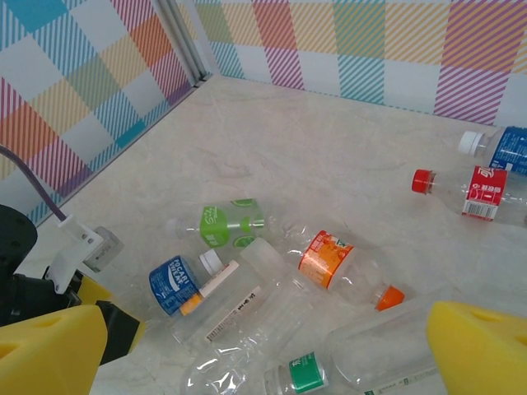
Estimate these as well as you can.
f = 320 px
Q1. If objects were handed over in order from the top of the image to the bottom, which of the red-labelled bottle at (482,192) or the orange-labelled bottle at (329,259) would be handed over first?
A1. the red-labelled bottle

Q2. Splitting the photo down the middle, which half would be wrong to throw away if the green-banded bottle at (346,371) is needed, right or left?
A2. right

Q3. Turned a quarter turn clockwise, would the orange-labelled bottle at (329,259) sit above the green-labelled bottle at (223,225) in the picture?
A3. no

Q4. If a tape measure were stretched from the green-labelled bottle at (223,225) to the orange-labelled bottle at (329,259), which way would it unroll in the image, right or left?
A4. right

Q5. Which direction, left or right as seen in the image, should the green-banded bottle at (346,371) be nudged to get it farther from the red-labelled bottle at (482,192)?
A5. left

